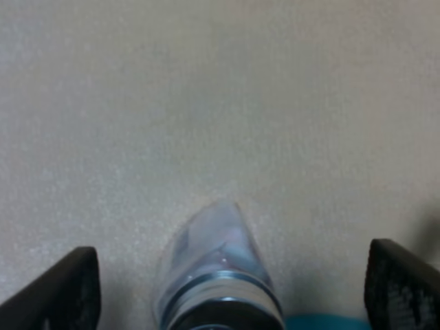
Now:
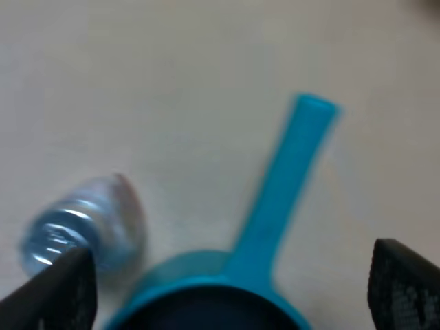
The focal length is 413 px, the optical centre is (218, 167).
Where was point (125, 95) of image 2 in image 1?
[244, 85]
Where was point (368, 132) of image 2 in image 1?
out of view
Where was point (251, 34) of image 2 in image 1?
[424, 23]
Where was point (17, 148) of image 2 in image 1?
[94, 140]
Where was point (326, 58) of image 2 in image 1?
out of view
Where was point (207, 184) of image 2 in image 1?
[333, 215]
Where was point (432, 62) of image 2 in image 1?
out of view
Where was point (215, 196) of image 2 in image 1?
[341, 231]
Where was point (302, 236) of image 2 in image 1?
out of view
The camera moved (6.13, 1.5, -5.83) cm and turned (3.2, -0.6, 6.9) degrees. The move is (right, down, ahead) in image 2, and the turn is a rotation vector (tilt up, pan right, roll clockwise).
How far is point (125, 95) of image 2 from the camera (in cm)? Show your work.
In image 1: (244, 85)
Lens distortion: small
Without the rotation = (244, 85) rotated by (-3.2, 0.6, -6.9) degrees = (239, 106)
Parallax in x = 239 - 125 = 114 px
Pixels from centre = 239 - 218 = 21 px
Depth = (focal length * move right - pixels from centre * move ahead) / parallax = (413 * 6.13 - 21 * (-5.83)) / 114 = (2531.69 - (-122.43)) / 114 = 2654.12 / 114 = 23.3 cm
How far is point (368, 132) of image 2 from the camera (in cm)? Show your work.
In image 1: out of view, so can't triangulate
Estimated depth ~ 24.0 cm
